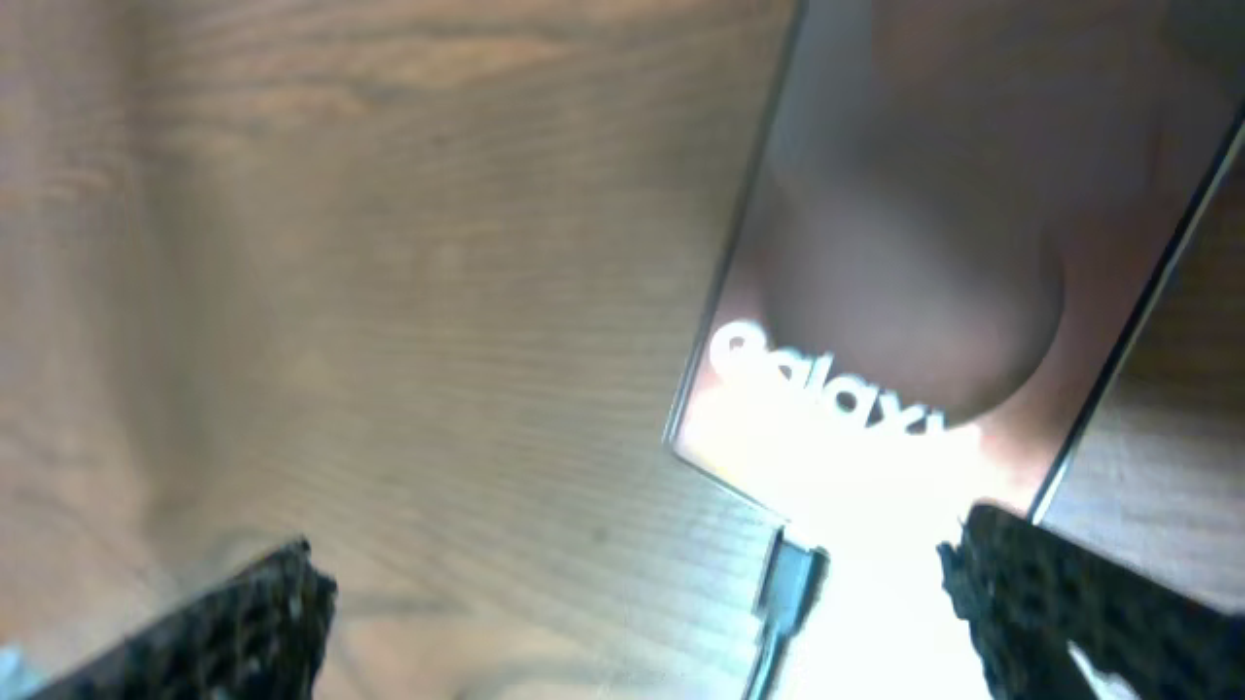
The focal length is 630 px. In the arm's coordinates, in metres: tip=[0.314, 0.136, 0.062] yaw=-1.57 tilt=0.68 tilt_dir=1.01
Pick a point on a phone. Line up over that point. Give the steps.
Phone: pixel (1000, 142)
Going straight down, the gripper lands at: (765, 480)
Offset right in the picture: about 0.042 m
Offset up in the picture: about 0.070 m
Picture right, in the arm's axes = (cos(yaw), sin(yaw)) = (cos(-1.57), sin(-1.57)) = (0.001, -1.000)
Picture up, in the arm's axes = (-sin(yaw), cos(yaw)) = (1.000, 0.001)
Move = offset right * picture right + offset up * picture up = 0.042 * (0.001, -1.000) + 0.070 * (1.000, 0.001) = (0.070, -0.042) m
New position = tip + move = (0.314, 0.136) + (0.070, -0.042) = (0.384, 0.094) m
Distance to move = sqrt(0.070^2 + (-0.042)^2) = 0.082 m
Lined up before moving (within 0.02 m)? 0.082 >= 0.02, so no
